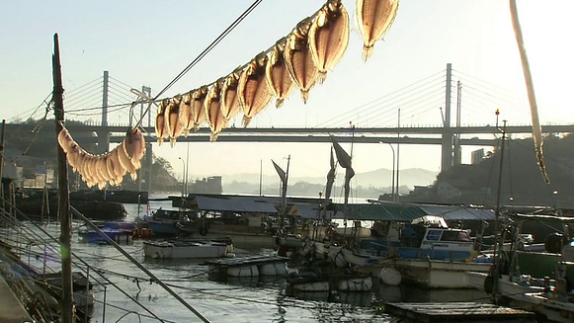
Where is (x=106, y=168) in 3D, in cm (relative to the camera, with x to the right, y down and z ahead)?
(-266, 10, 872)

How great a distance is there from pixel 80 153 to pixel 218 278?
66.6 ft

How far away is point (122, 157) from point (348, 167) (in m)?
29.4

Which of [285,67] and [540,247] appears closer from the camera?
[285,67]

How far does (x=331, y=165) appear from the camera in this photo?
39.2m

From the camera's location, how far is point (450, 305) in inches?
624

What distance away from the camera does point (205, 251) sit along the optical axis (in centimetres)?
3678

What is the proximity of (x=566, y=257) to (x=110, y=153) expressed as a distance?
39.7 ft

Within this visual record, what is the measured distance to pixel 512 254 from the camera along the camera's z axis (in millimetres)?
16985

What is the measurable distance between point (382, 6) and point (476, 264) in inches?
1022

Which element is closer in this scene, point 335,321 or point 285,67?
point 285,67

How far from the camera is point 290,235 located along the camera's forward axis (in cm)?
4249

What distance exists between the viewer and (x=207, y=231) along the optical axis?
47.6 meters

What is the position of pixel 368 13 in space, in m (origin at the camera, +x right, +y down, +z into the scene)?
(0.46, -0.85, 3.41)

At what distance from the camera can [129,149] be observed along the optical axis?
27.2 ft

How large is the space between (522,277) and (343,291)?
1020 cm

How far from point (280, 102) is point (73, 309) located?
4.94 meters

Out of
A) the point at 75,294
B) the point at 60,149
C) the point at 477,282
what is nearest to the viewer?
the point at 60,149

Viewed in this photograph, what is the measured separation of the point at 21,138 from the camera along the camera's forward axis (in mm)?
73170

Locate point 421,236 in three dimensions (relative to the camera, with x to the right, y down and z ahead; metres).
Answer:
(6.72, 3.76, 29.90)

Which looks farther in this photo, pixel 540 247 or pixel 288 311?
pixel 540 247

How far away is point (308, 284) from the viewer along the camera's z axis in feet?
82.0

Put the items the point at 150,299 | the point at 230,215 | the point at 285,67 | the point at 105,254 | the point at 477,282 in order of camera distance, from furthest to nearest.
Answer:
the point at 230,215, the point at 105,254, the point at 150,299, the point at 477,282, the point at 285,67
